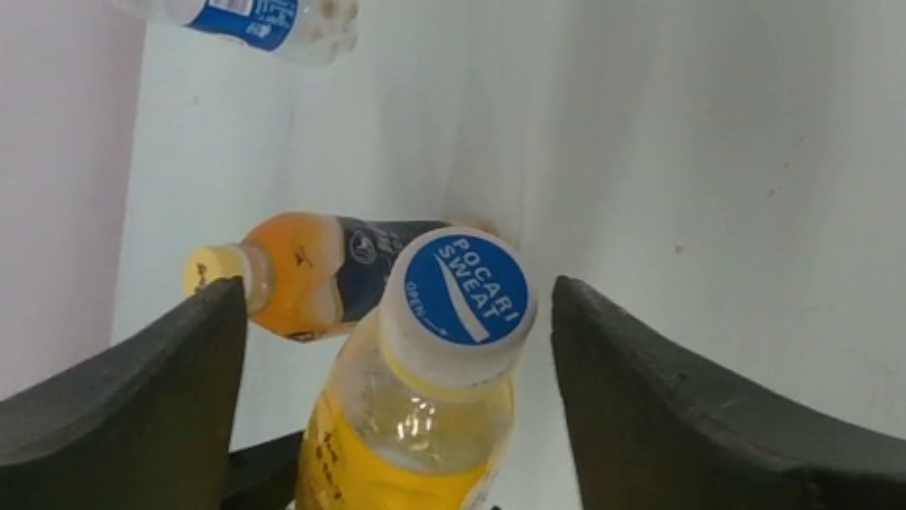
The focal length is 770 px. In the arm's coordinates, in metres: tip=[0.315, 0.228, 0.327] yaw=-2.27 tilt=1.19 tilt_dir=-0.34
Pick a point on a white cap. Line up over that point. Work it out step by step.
White cap: at (457, 307)
Spot straight below the gripper: (415, 297)
Gap right in the picture ~ 0.007 m
Gap up in the picture ~ -0.002 m
Picture right, in the arm's axes = (cos(yaw), sin(yaw)) = (cos(-2.27), sin(-2.27)) = (-0.644, -0.765)
Picture up, in the arm's axes = (-sin(yaw), cos(yaw)) = (0.765, -0.644)
Move = gap right * picture right + gap up * picture up = 0.007 * (-0.644, -0.765) + (-0.002) * (0.765, -0.644) = (-0.006, -0.004) m
Goal = tip + move = (0.315, 0.228) + (-0.006, -0.004) = (0.309, 0.224) m
Length of the move = sqrt((-0.006)**2 + (-0.004)**2) = 0.007 m
Already lined up (within 0.02 m)? 0.007 < 0.02, so yes
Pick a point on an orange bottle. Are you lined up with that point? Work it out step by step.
Orange bottle: at (313, 272)
Spot straight below the gripper: (415, 297)
Gap right in the picture ~ -0.172 m
Gap up in the picture ~ 0.023 m
Picture right, in the arm's axes = (cos(yaw), sin(yaw)) = (cos(-2.27), sin(-2.27)) = (-0.644, -0.765)
Picture up, in the arm's axes = (-sin(yaw), cos(yaw)) = (0.765, -0.644)
Move = gap right * picture right + gap up * picture up = -0.172 * (-0.644, -0.765) + 0.023 * (0.765, -0.644) = (0.128, 0.117) m
Goal = tip + move = (0.315, 0.228) + (0.128, 0.117) = (0.443, 0.345) m
Length of the move = sqrt(0.128**2 + 0.117**2) = 0.173 m
Lined up (within 0.02 m)? 0.173 >= 0.02, so no
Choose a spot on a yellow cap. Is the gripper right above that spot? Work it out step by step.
Yellow cap: at (213, 264)
Spot straight below the gripper: (415, 297)
Gap right in the picture ~ -0.185 m
Gap up in the picture ~ 0.024 m
Picture right, in the arm's axes = (cos(yaw), sin(yaw)) = (cos(-2.27), sin(-2.27)) = (-0.644, -0.765)
Picture up, in the arm's axes = (-sin(yaw), cos(yaw)) = (0.765, -0.644)
Move = gap right * picture right + gap up * picture up = -0.185 * (-0.644, -0.765) + 0.024 * (0.765, -0.644) = (0.138, 0.126) m
Goal = tip + move = (0.315, 0.228) + (0.138, 0.126) = (0.453, 0.354) m
Length of the move = sqrt(0.138**2 + 0.126**2) = 0.187 m
Lined up (within 0.02 m)? 0.187 >= 0.02, so no
